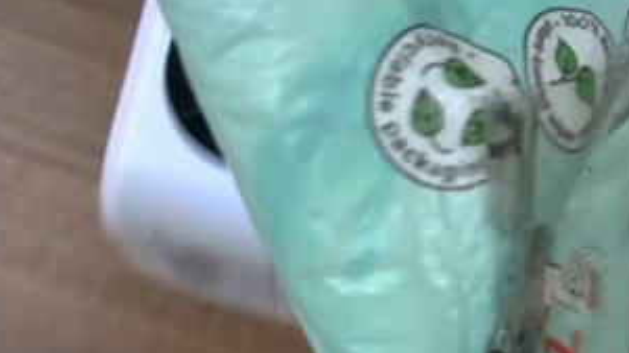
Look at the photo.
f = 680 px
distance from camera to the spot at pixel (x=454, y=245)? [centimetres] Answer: The depth is 6.6 cm.
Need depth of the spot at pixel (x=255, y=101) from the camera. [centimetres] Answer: That's 7.0 cm.
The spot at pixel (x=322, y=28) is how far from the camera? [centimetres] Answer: 7.0 cm or so.
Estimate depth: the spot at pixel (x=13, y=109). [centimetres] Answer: I'd say 19.7 cm.
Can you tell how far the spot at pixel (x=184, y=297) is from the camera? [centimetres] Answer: Maybe 18.4 cm.
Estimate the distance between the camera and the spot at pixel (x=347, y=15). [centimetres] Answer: Somewhere near 7.0 cm.
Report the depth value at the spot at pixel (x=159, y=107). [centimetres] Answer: Around 12.8 cm.
